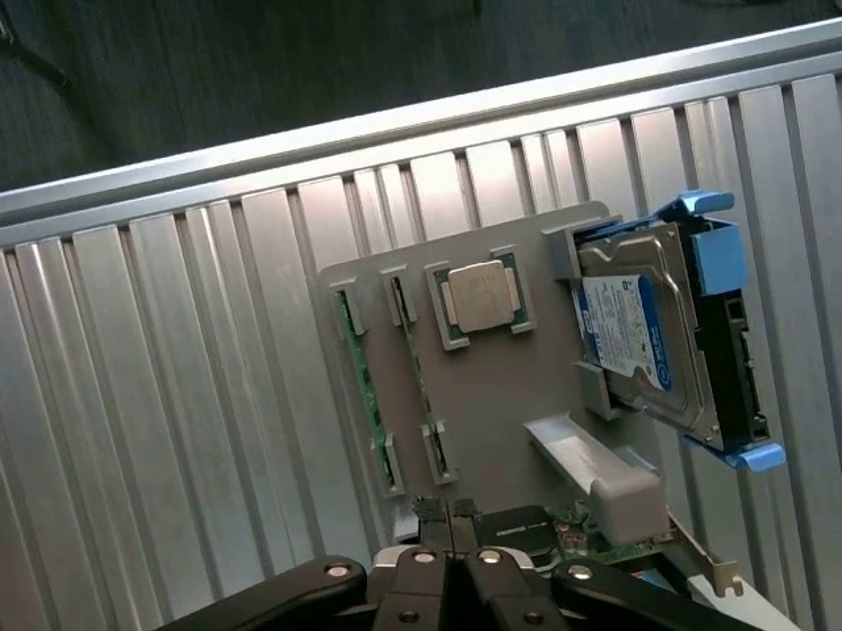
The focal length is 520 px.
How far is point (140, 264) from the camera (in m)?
0.355
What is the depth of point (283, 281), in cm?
36.0
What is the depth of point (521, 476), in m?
0.367
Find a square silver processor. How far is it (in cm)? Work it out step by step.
Pixel: (480, 301)
Opposite edges: (444, 304), (515, 289)
Span in pixels = sqrt((515 - 444)^2 + (304 - 289)^2) = 73 px
Real span: about 4.9 cm
Distance = focal length * real span / span in pixels = 520 * 4.9 / 73 = 34.9 cm
